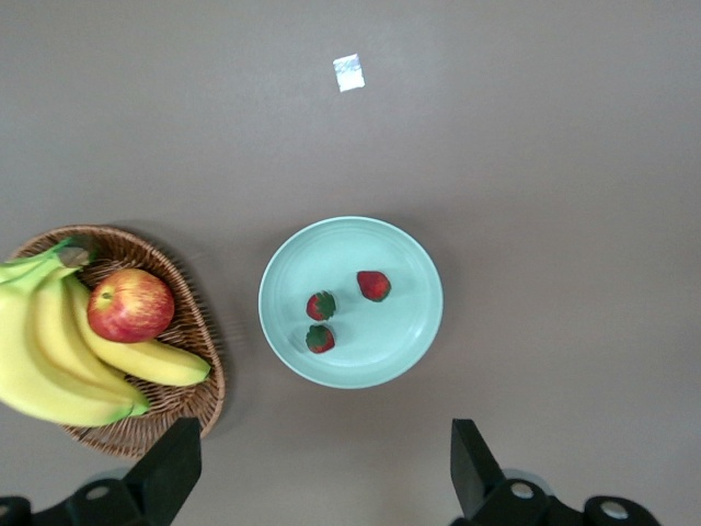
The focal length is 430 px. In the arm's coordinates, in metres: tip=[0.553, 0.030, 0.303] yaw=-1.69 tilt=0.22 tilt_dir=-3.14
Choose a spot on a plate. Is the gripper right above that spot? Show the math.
Plate: pixel (329, 255)
Spot straight below the gripper: (335, 241)
Error right in the picture ≈ -0.008 m
Error up in the picture ≈ -0.016 m
Picture right, in the arm's axes = (cos(yaw), sin(yaw)) = (cos(-1.69), sin(-1.69)) = (-0.119, -0.993)
Picture up, in the arm's axes = (-sin(yaw), cos(yaw)) = (0.993, -0.119)
Move = error right * picture right + error up * picture up = -0.008 * (-0.119, -0.993) + (-0.016) * (0.993, -0.119) = (-0.015, 0.010) m
Target = tip + move = (0.553, 0.030) + (-0.015, 0.010) = (0.538, 0.040) m
Length of the move = sqrt((-0.015)^2 + 0.010^2) = 0.018 m
Lined up (within 0.02 m)? 0.018 < 0.02, so yes
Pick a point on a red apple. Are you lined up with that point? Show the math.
Red apple: pixel (130, 305)
Spot straight below the gripper: (335, 241)
Error right in the picture ≈ -0.195 m
Error up in the picture ≈ -0.039 m
Picture right, in the arm's axes = (cos(yaw), sin(yaw)) = (cos(-1.69), sin(-1.69)) = (-0.119, -0.993)
Picture up, in the arm's axes = (-sin(yaw), cos(yaw)) = (0.993, -0.119)
Move = error right * picture right + error up * picture up = -0.195 * (-0.119, -0.993) + (-0.039) * (0.993, -0.119) = (-0.016, 0.198) m
Target = tip + move = (0.553, 0.030) + (-0.016, 0.198) = (0.537, 0.228) m
Length of the move = sqrt((-0.016)^2 + 0.198^2) = 0.199 m
Lined up (within 0.02 m)? 0.199 >= 0.02, so no
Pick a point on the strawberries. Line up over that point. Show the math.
Strawberries: pixel (320, 339)
Spot straight below the gripper: (335, 241)
Error right in the picture ≈ -0.021 m
Error up in the picture ≈ -0.102 m
Picture right, in the arm's axes = (cos(yaw), sin(yaw)) = (cos(-1.69), sin(-1.69)) = (-0.119, -0.993)
Picture up, in the arm's axes = (-sin(yaw), cos(yaw)) = (0.993, -0.119)
Move = error right * picture right + error up * picture up = -0.021 * (-0.119, -0.993) + (-0.102) * (0.993, -0.119) = (-0.099, 0.033) m
Target = tip + move = (0.553, 0.030) + (-0.099, 0.033) = (0.454, 0.063) m
Length of the move = sqrt((-0.099)^2 + 0.033^2) = 0.104 m
Lined up before moving (within 0.02 m)? 0.104 >= 0.02, so no
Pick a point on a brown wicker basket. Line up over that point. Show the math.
Brown wicker basket: pixel (165, 263)
Spot straight below the gripper: (335, 241)
Error right in the picture ≈ -0.171 m
Error up in the picture ≈ -0.010 m
Picture right, in the arm's axes = (cos(yaw), sin(yaw)) = (cos(-1.69), sin(-1.69)) = (-0.119, -0.993)
Picture up, in the arm's axes = (-sin(yaw), cos(yaw)) = (0.993, -0.119)
Move = error right * picture right + error up * picture up = -0.171 * (-0.119, -0.993) + (-0.010) * (0.993, -0.119) = (0.010, 0.171) m
Target = tip + move = (0.553, 0.030) + (0.010, 0.171) = (0.563, 0.201) m
Length of the move = sqrt(0.010^2 + 0.171^2) = 0.171 m
Lined up before moving (within 0.02 m)? 0.171 >= 0.02, so no
